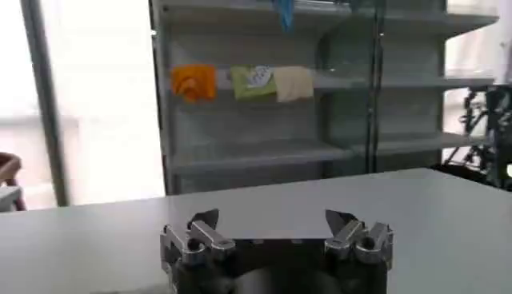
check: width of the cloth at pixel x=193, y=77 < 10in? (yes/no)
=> yes
